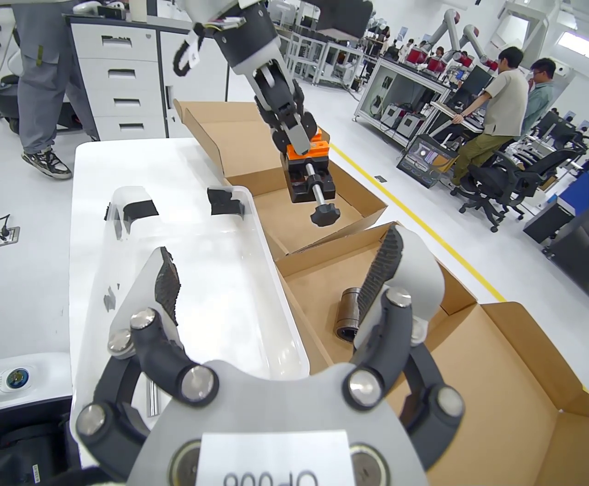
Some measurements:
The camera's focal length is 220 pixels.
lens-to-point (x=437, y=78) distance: 2.95 meters.
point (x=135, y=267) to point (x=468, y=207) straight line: 3.23 meters.
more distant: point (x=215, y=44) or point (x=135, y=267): Point (x=215, y=44).
